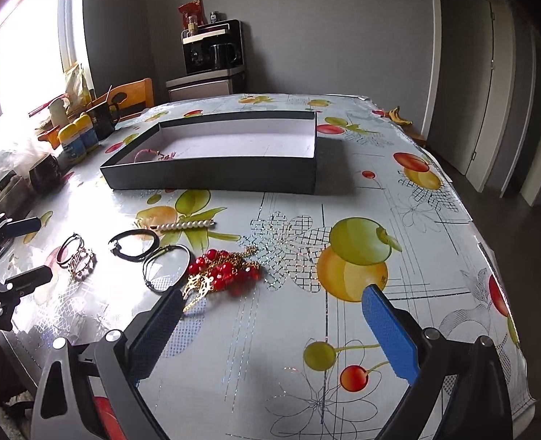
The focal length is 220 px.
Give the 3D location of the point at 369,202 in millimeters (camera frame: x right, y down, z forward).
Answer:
(102, -19, 213)

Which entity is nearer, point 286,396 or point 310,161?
point 286,396

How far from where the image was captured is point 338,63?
112.1 cm

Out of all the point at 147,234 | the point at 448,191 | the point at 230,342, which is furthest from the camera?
the point at 448,191

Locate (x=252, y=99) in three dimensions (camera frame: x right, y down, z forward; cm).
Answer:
(-5.2, -35.1, 58.3)

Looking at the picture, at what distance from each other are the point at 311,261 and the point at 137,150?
1.109 ft

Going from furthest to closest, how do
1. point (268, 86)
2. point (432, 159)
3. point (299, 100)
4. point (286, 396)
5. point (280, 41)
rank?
point (268, 86) > point (280, 41) > point (299, 100) > point (432, 159) > point (286, 396)

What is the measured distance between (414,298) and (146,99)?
1.005m

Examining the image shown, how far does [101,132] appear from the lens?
1.698 ft

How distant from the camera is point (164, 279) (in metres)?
0.160

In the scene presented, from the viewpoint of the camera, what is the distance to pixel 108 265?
0.172m

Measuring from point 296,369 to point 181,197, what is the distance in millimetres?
211

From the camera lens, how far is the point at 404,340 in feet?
0.200

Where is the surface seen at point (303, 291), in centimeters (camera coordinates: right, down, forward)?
(2.3, 4.9, 14.7)

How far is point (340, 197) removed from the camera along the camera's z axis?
22.1cm

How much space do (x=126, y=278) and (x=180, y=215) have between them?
0.086m

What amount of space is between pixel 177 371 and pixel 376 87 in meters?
1.632

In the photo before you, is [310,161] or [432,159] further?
[432,159]

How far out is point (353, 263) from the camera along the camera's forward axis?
161 millimetres

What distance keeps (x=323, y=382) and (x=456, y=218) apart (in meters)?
0.222

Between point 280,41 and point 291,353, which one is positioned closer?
point 291,353

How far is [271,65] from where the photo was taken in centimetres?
119.6

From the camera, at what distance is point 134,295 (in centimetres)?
14.8
